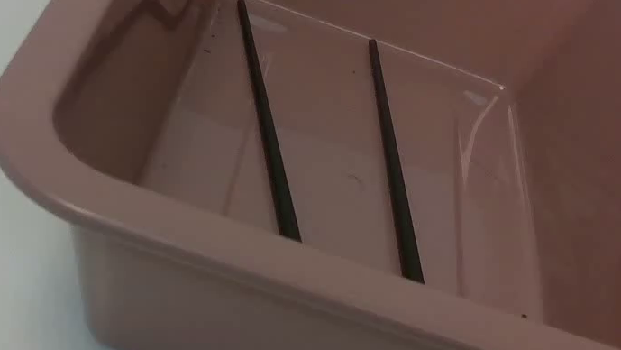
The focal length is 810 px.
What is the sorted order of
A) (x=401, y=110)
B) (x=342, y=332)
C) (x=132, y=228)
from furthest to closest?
1. (x=401, y=110)
2. (x=342, y=332)
3. (x=132, y=228)

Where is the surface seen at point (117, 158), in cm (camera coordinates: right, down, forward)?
(-6.2, -0.5, 25.8)

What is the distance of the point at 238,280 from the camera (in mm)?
172

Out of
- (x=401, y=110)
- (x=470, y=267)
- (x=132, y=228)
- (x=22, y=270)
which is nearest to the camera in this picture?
(x=132, y=228)

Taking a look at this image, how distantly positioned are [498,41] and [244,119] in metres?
0.15

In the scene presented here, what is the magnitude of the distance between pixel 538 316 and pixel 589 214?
0.04 meters

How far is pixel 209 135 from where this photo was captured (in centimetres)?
33.6

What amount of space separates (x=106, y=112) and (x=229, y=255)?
0.09 m

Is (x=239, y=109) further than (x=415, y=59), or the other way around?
(x=415, y=59)

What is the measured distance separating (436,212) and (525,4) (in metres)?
0.13

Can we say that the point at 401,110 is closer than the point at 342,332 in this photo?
No

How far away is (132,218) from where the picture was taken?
167mm

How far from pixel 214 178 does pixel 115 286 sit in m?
0.12

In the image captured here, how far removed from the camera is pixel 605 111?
1.154ft

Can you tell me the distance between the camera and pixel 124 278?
198mm

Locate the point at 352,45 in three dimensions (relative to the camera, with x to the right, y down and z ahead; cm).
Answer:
(2.1, -6.6, 42.6)

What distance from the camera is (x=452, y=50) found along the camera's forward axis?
1.421 ft

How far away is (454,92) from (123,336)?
0.25 metres

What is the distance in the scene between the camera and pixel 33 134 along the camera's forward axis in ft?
0.57

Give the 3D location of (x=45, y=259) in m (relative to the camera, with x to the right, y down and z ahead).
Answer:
(-0.087, 0.028, 0.262)

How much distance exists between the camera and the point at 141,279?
0.20 metres

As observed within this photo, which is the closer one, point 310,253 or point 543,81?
point 310,253

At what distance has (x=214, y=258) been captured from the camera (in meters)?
0.17
